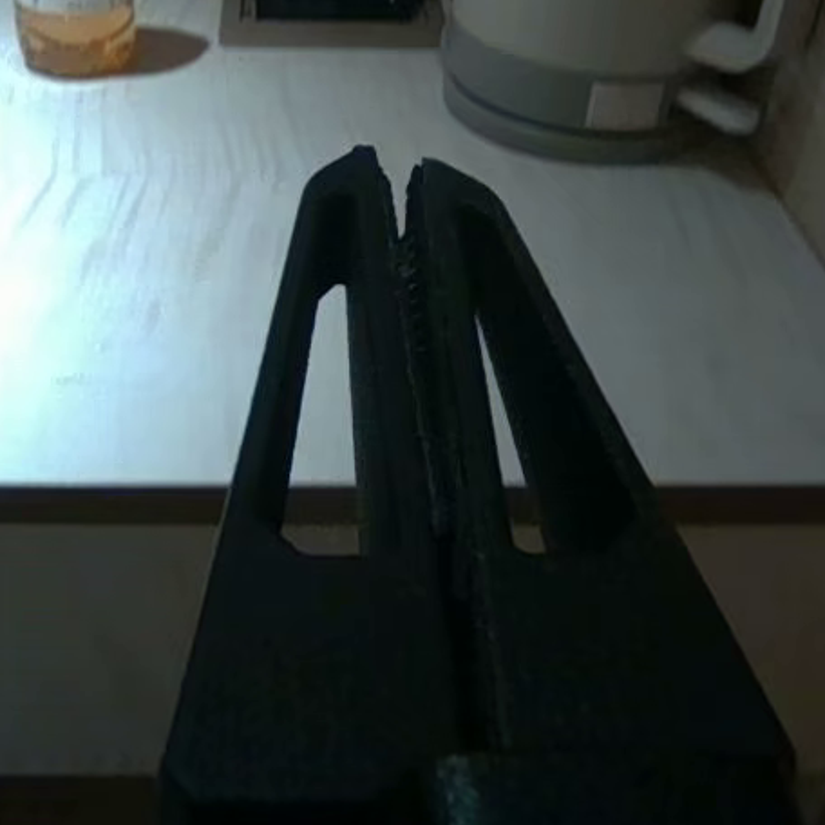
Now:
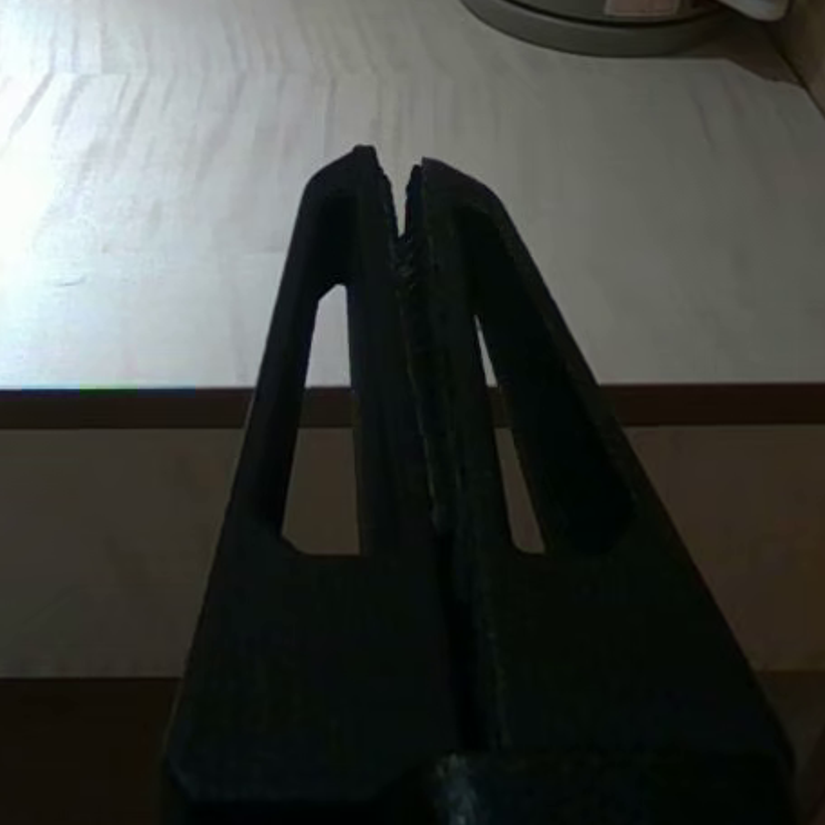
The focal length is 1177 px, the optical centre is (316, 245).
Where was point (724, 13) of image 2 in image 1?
[699, 126]
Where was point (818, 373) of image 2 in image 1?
[792, 474]
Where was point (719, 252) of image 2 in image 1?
[696, 355]
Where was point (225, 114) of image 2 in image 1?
[220, 217]
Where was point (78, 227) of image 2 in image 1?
[78, 325]
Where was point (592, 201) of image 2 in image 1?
[574, 305]
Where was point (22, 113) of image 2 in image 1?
[25, 214]
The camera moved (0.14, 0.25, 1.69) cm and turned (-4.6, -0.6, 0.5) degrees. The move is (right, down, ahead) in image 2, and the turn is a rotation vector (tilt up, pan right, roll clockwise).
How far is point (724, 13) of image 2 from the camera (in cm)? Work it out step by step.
Match in image 1: (699, 126)
Lens distortion: small
Without the rotation = (699, 126) rotated by (4.6, 0.6, -0.5) degrees = (716, 25)
Disparity in y = 25 - 13 = 12 px
Pixels from centre = 25 - 245 = -220 px
Depth = (focal length · move down - pixels from centre · move ahead) / disparity = (1177 · 0.25 - (-220) · 1.69) / 12 = (294.25 - (-371.8)) / 12 = 666.05 / 12 = 55.5 cm
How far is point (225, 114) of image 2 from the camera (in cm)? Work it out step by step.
Match in image 1: (220, 217)
Lens distortion: small
Without the rotation = (220, 217) rotated by (4.6, 0.6, -0.5) degrees = (231, 123)
Disparity in y = 123 - 114 = 9 px, too small to triangulate
Depth ≈ 50.7 cm
